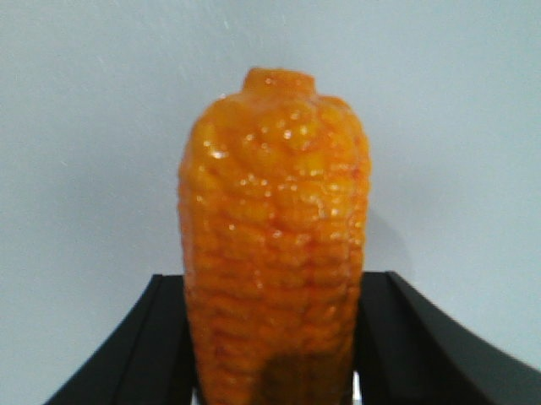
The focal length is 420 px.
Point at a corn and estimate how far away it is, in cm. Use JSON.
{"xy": [275, 169], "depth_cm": 7.9}
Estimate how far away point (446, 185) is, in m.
0.170
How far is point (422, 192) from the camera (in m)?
0.171
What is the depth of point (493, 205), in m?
0.170
